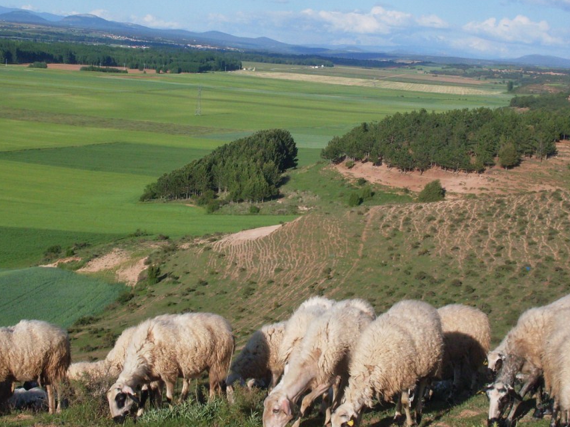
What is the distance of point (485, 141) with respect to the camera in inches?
2617

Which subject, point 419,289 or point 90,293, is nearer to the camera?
point 419,289

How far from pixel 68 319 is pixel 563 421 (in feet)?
84.3

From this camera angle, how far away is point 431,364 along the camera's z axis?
11.7 meters

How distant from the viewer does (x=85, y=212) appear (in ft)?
182

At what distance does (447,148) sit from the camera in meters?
67.8

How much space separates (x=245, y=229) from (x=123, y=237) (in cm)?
884

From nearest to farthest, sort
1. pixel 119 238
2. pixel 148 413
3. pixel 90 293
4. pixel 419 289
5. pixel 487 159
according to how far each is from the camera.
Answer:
pixel 148 413, pixel 419 289, pixel 90 293, pixel 119 238, pixel 487 159

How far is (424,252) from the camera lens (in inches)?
1248

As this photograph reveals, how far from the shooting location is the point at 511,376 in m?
11.9

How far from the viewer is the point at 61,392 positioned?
519 inches

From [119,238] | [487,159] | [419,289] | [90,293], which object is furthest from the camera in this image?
[487,159]

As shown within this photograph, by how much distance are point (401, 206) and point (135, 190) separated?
35151 millimetres

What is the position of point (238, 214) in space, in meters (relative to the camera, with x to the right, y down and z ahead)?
(-4.08, 0.12, 58.32)

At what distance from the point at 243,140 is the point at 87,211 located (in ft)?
88.3

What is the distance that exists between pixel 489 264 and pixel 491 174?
123 feet

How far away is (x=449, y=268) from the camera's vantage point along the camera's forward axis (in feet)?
97.1

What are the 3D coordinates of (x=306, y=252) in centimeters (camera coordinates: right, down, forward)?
(112, 204, 3520)

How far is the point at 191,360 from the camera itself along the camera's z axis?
1286 centimetres

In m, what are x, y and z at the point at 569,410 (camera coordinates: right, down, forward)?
(4.24, 2.93, 10.01)

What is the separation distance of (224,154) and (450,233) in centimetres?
4316

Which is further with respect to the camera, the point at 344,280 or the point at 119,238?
the point at 119,238

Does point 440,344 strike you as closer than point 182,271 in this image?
Yes
